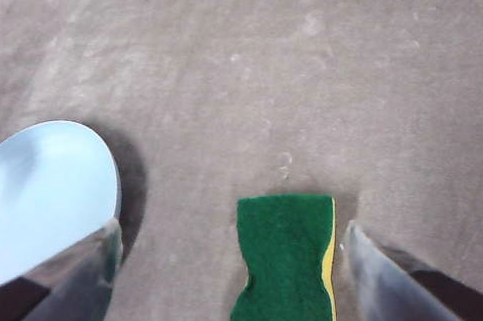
> What is the fingertip distance to the sponge? [m]
0.161 m
> Quick sanity check: is the plate seen at 28,210 closer than 0.2 m to the end effector tips? Write 1 for yes and 0 for no.
0
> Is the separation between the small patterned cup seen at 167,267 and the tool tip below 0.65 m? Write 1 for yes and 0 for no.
not in this picture
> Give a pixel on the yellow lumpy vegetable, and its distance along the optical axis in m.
no yellow lumpy vegetable in this image
